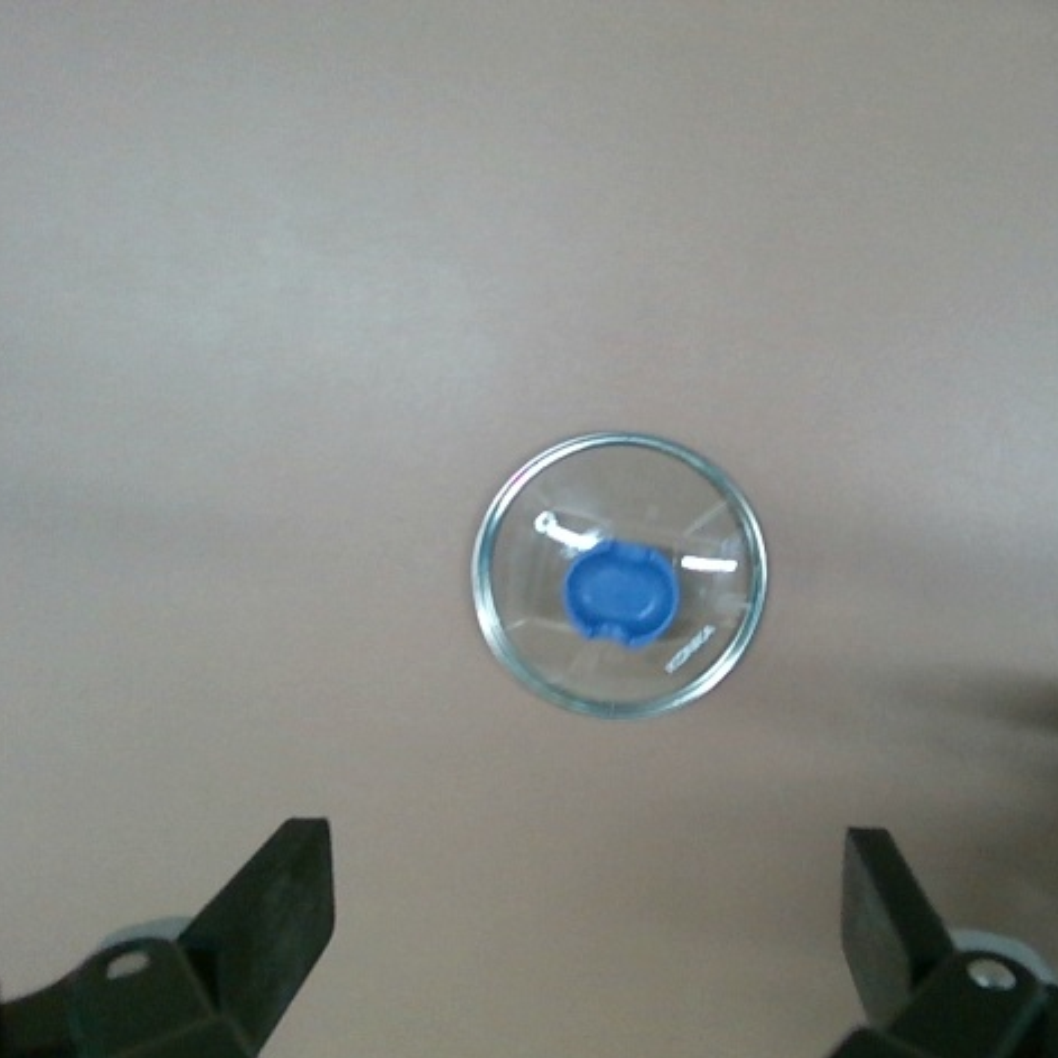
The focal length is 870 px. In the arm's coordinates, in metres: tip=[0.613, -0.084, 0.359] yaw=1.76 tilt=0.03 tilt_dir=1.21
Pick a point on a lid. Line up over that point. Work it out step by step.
Lid: at (619, 559)
Spot straight below the gripper: (610, 604)
Error right in the picture: about 0.006 m
Error up in the picture: about 0.024 m
Picture right, in the arm's axes = (cos(yaw), sin(yaw)) = (cos(1.76), sin(1.76)) = (-0.188, 0.982)
Picture up, in the arm's axes = (-sin(yaw), cos(yaw)) = (-0.982, -0.188)
Move = error right * picture right + error up * picture up = 0.006 * (-0.188, 0.982) + 0.024 * (-0.982, -0.188) = (-0.025, 0.001) m
Target = tip + move = (0.613, -0.084) + (-0.025, 0.001) = (0.588, -0.083) m
Distance to move = sqrt((-0.025)^2 + 0.001^2) = 0.025 m
Lined up already (within 0.02 m)? 0.025 >= 0.02, so no
